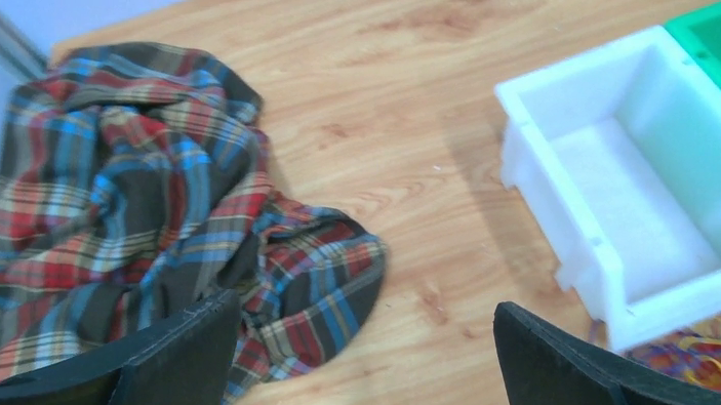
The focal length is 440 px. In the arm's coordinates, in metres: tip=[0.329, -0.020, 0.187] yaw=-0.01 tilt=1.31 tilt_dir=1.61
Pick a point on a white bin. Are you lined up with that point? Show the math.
White bin: pixel (654, 179)
Where the gripper would land, going straight down: (411, 383)
Offset right in the picture ≈ 0.188 m
Offset up in the picture ≈ 0.148 m
Picture right, in the arm's axes = (cos(yaw), sin(yaw)) = (cos(-0.01), sin(-0.01)) = (1.000, -0.010)
Picture up, in the arm's axes = (-sin(yaw), cos(yaw)) = (0.010, 1.000)
Move = offset right · picture right + offset up · picture up = 0.188 · (1.000, -0.010) + 0.148 · (0.010, 1.000) = (0.189, 0.146) m
Goal = tip + move = (0.329, -0.020) + (0.189, 0.146) = (0.518, 0.126) m
Length of the move = √(0.189² + 0.146²) = 0.239 m
Lined up (within 0.02 m)? 0.239 ≥ 0.02, so no
